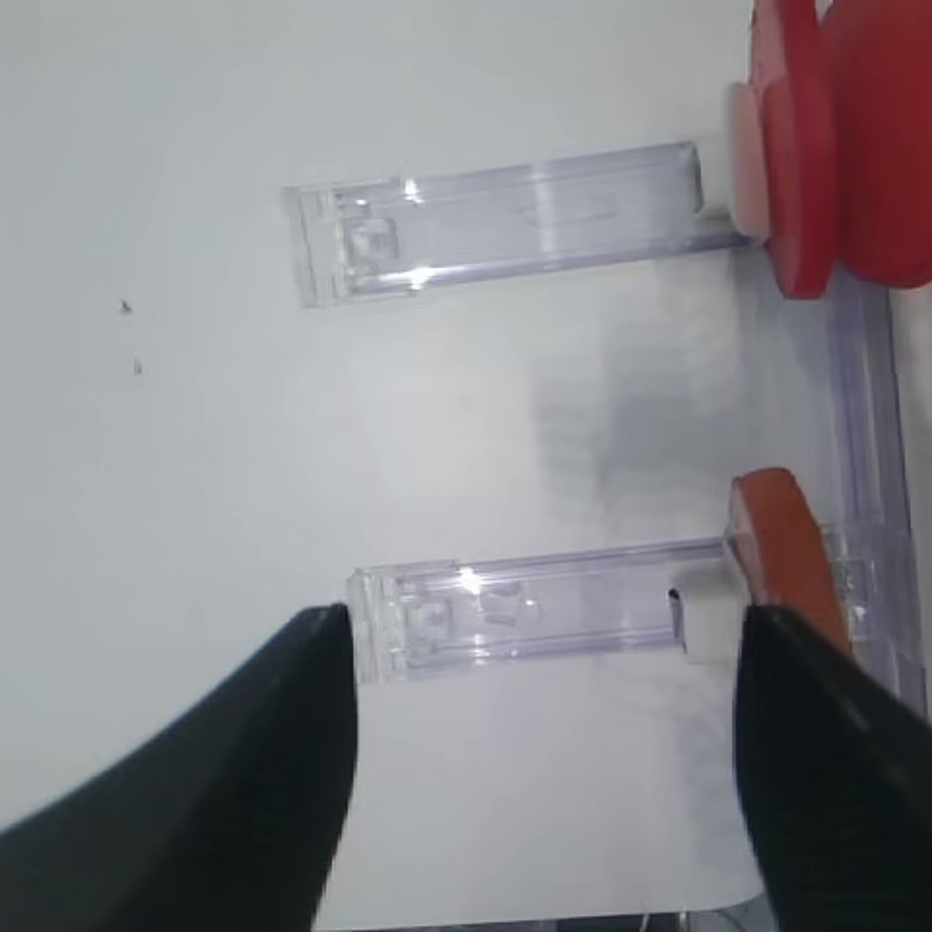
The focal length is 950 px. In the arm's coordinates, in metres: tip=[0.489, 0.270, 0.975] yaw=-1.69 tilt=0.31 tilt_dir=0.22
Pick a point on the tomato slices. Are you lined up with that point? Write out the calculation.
Tomato slices: at (888, 136)
Going straight down, the gripper lands at: (599, 460)
Gap right in the picture ≈ 0.071 m
Gap up in the picture ≈ 0.087 m
Picture right, in the arm's axes = (cos(yaw), sin(yaw)) = (cos(-1.69), sin(-1.69)) = (-0.119, -0.993)
Picture up, in the arm's axes = (-sin(yaw), cos(yaw)) = (0.993, -0.119)
Move = gap right * picture right + gap up * picture up = 0.071 * (-0.119, -0.993) + 0.087 * (0.993, -0.119) = (0.078, -0.081) m
Target = tip + move = (0.489, 0.270) + (0.078, -0.081) = (0.567, 0.189) m
Distance to move = sqrt(0.078^2 + (-0.081)^2) = 0.112 m
Lined up (within 0.02 m)? 0.112 >= 0.02, so no
